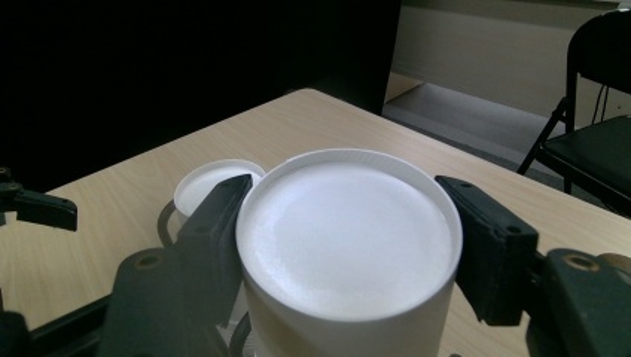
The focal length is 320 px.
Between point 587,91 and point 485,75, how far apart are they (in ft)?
1.225

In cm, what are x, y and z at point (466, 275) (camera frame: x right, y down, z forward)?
(3.9, 2.5, 8.2)

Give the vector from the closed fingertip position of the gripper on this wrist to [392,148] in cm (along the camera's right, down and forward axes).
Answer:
(10.6, -5.4, 36.4)

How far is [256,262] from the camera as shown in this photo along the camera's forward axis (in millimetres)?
74

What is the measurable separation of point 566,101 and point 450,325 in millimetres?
846

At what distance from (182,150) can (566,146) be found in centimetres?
92.8

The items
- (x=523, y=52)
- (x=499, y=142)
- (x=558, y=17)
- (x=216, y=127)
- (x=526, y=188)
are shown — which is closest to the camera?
(x=526, y=188)

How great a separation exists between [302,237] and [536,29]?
4.989 feet

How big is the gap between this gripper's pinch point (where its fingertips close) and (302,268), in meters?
0.043

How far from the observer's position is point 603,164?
2.495ft

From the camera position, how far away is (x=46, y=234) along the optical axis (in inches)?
14.87

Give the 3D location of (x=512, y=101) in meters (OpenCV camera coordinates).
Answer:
(0.855, -0.334, 1.381)

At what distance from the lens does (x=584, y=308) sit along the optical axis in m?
0.052

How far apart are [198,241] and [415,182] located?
0.057 metres

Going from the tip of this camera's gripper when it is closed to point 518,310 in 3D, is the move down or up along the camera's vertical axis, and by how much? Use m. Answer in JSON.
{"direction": "down", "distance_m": 0.022}

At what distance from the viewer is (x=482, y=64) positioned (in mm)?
1415

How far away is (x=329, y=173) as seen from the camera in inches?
3.68

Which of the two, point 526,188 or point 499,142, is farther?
point 499,142

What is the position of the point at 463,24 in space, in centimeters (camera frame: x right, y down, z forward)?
(65.4, -67.8, 140.3)

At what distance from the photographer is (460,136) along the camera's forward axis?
1.736 metres

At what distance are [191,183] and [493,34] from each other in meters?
1.521

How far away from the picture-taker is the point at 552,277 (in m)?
0.060

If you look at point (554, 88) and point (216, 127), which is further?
point (554, 88)

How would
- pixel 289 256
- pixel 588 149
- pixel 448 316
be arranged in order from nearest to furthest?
pixel 289 256 < pixel 448 316 < pixel 588 149

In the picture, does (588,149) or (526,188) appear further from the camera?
(588,149)

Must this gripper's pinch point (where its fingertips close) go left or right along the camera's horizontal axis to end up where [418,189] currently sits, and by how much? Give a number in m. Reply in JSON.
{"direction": "right", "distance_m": 0.019}

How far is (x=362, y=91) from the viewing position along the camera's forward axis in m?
1.312
